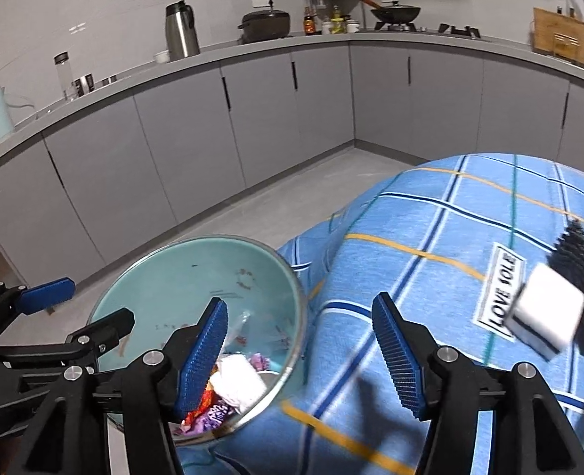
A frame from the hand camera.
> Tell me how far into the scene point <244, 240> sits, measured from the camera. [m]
0.300 m.
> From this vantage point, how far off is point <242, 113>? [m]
1.244 m.
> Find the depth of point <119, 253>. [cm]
114.0 cm.
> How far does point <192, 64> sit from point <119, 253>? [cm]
86.6 cm.
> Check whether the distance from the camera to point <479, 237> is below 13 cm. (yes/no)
No.
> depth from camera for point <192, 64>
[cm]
96.8 cm.
